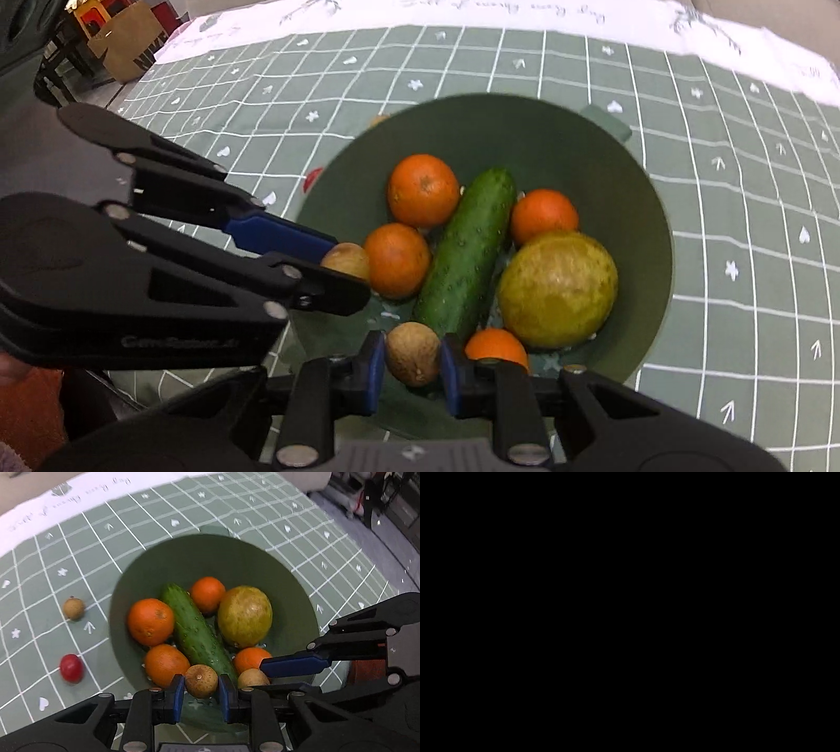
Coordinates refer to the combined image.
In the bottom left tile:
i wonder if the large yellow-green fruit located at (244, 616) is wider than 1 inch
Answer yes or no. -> yes
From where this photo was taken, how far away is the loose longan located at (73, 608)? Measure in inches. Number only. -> 9
